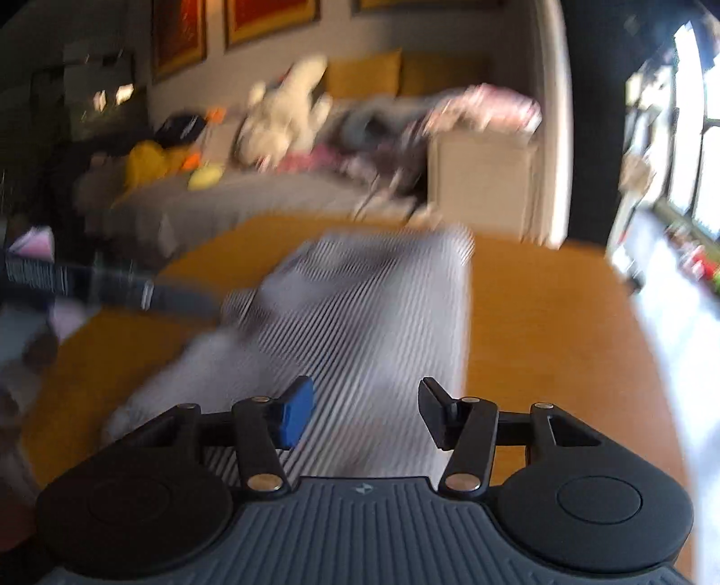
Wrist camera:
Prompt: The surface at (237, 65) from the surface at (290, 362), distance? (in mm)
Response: Somewhere around 2130 mm.

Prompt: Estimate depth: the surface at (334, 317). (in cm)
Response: Looks like 22.0 cm.

